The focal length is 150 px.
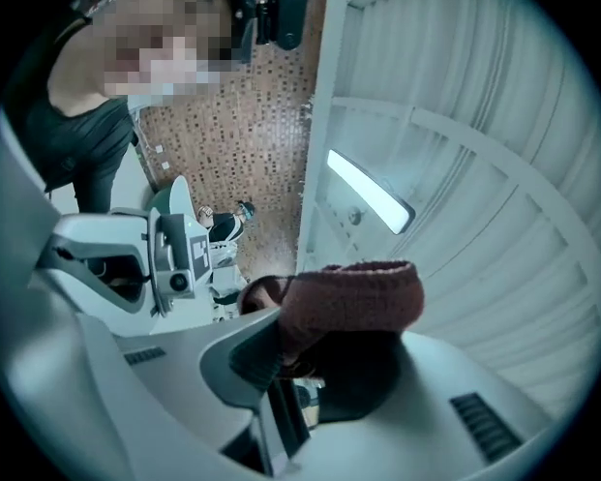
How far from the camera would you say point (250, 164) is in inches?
72.55

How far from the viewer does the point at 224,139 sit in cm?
149.4

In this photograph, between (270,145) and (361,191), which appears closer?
(361,191)

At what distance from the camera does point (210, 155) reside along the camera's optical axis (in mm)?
1581

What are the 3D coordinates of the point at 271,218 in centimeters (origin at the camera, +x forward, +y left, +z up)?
(272.2, 55.3, 42.3)

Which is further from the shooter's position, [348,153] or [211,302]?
[211,302]

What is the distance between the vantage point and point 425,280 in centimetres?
99.1

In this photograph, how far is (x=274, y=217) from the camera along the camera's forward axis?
2.718 m

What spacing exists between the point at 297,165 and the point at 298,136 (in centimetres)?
41.9

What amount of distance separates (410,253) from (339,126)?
6.092 ft

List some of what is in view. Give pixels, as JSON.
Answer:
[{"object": "cloth", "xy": [351, 295]}]

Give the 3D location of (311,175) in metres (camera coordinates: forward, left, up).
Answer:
(2.224, -0.172, 1.046)

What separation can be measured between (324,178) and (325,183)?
0.336 ft

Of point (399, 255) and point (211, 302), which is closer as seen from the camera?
point (399, 255)

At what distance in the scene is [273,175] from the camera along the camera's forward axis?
208.2 centimetres

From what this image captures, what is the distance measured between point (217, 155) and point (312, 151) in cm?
132.4

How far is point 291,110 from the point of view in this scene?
1.438m

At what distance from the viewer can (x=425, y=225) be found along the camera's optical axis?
0.940m
